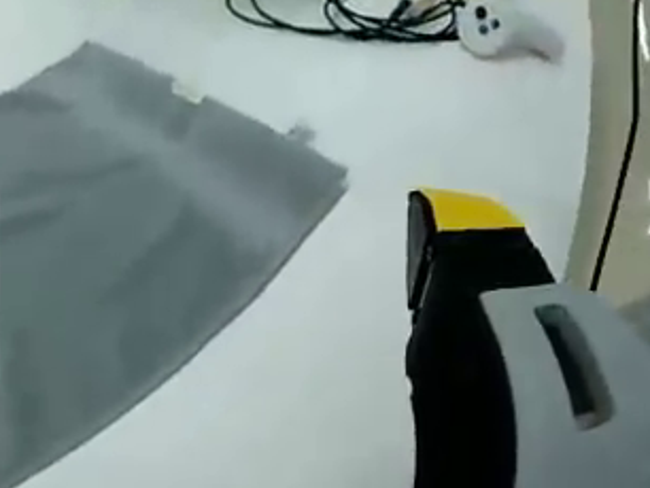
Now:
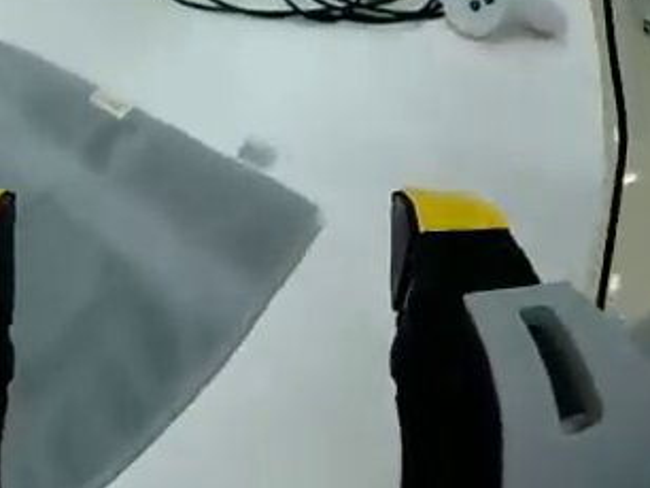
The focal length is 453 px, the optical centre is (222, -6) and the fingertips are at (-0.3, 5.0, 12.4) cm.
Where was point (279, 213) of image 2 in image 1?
[316, 175]
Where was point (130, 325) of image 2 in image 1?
[195, 254]
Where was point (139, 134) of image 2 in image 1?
[210, 116]
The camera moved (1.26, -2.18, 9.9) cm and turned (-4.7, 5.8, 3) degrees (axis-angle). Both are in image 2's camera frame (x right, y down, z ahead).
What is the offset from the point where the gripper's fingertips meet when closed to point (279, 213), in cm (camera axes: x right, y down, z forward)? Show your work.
In image 1: (316, 175)
Lens distortion: noticeable, but triangulation still works here
Corrected for the turn = (316, 175) rotated by (4.7, -5.8, -3) degrees = (275, 127)
Disparity in y = 127 - 213 = -86 px
Pixels from centre = 127 - (-6) = 133 px
Depth = (focal length * move down - pixels from centre * move ahead) / disparity = (453 * (-2.18) - 133 * 9.9) / (-86) = (-987.54 - 1316.7) / (-86) = -2304.24 / (-86) = 26.8 cm
Right of the camera ~ 3.7 cm
Down from the camera ~ 14.2 cm
Offset = (right, down, depth) - fingertips = (3.7, 14.2, 26.8) - (-0.3, 5.0, 12.4) = (4.0, 9.2, 14.4) cm
Between the fingers? no
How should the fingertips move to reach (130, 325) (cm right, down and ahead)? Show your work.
In image 1: (195, 254)
Lens distortion: too large to triangulate
Depth by eye ~ 20.0 cm
Right of the camera ~ -5.2 cm
Down from the camera ~ 18.6 cm
Offset = (right, down, depth) - fingertips = (-5.2, 18.6, 20.0) - (-0.3, 5.0, 12.4) = (-4.9, 13.6, 7.6) cm
Between the fingers? no
